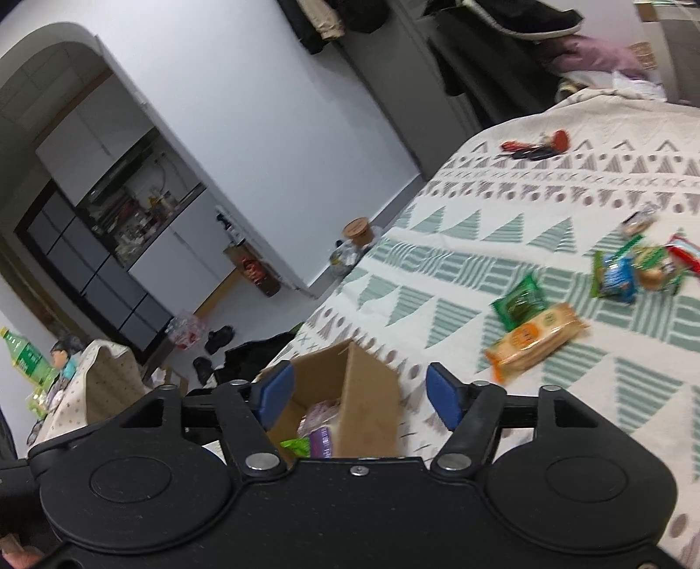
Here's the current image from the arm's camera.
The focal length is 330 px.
What distance separates the spot at pixel (x=128, y=103) from the camera? (Unit: metres) Number only. Answer: 1.83
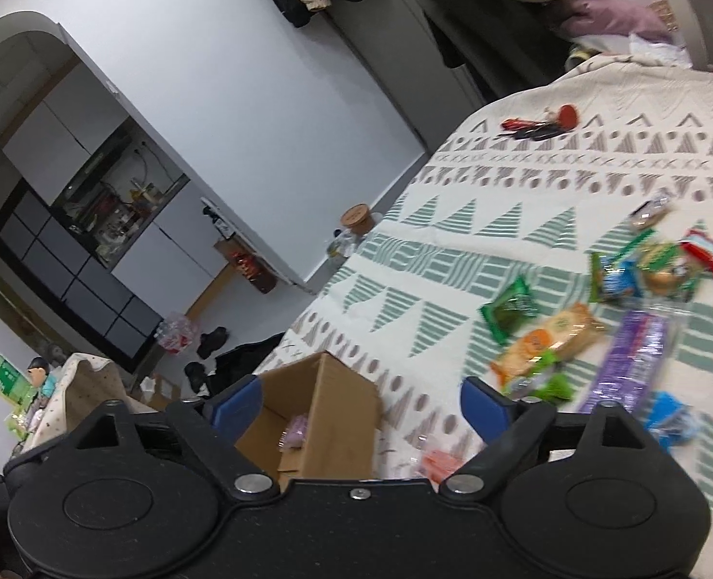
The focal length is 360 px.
What distance separates the spot at pixel (x=308, y=210) from the camera? (Unit: metres) Number only. Answer: 1.54
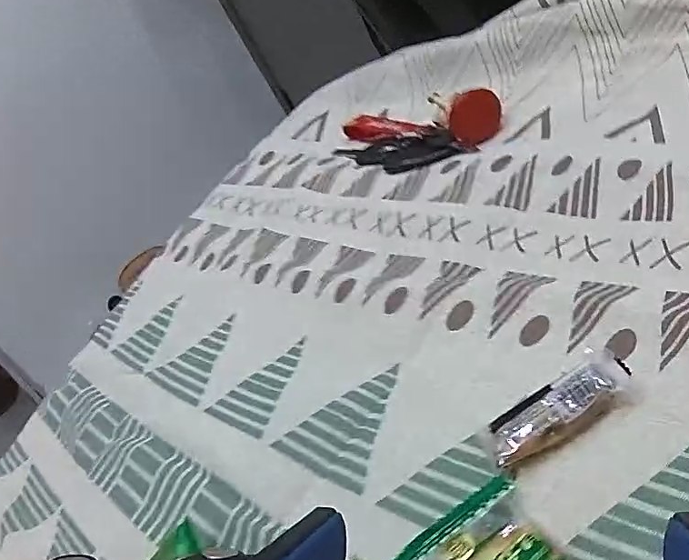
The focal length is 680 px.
What distance separates the spot at pixel (x=617, y=418) from the camera? (Unit: metres) Number only. Answer: 0.24
